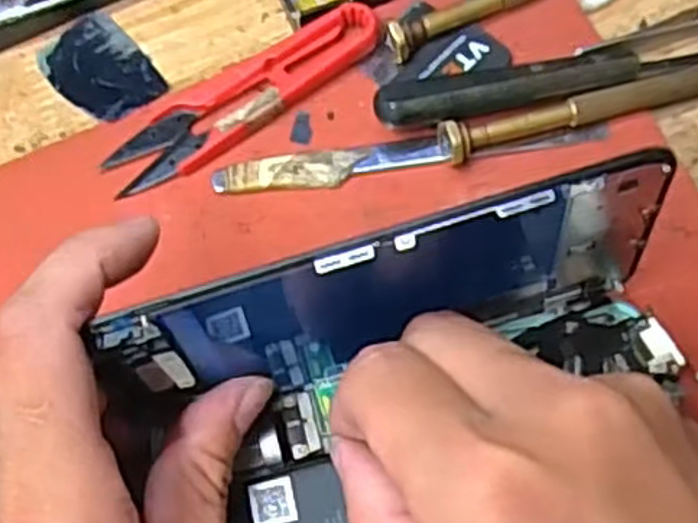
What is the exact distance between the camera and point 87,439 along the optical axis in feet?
0.632

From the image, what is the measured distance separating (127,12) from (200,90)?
0.167 ft

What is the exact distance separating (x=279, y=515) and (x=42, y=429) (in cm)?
8.8

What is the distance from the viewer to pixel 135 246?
0.216 metres

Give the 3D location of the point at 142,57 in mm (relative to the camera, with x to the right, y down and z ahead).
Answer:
(-74, -73, 322)

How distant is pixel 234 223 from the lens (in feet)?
0.961

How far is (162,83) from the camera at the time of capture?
0.316 m

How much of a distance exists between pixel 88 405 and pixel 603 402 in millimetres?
109

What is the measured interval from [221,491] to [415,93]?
134mm

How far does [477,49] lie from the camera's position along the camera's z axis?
1.003ft

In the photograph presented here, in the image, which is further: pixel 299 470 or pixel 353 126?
pixel 353 126

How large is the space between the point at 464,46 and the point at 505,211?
11.7 centimetres

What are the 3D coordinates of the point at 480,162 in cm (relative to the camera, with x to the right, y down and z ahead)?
(4.2, -3.2, 29.5)

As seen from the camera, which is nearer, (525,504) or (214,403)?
(525,504)

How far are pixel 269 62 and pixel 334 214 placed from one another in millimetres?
57

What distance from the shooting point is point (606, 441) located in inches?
7.16

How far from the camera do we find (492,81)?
287mm

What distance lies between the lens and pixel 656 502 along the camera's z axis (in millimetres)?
181

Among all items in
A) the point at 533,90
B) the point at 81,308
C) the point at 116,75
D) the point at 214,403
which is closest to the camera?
the point at 81,308

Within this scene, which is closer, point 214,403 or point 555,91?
point 214,403

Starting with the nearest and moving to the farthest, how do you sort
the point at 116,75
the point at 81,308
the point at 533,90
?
the point at 81,308 → the point at 533,90 → the point at 116,75

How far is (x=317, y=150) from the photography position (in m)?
0.297

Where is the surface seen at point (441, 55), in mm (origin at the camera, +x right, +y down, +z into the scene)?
(31, -69, 305)
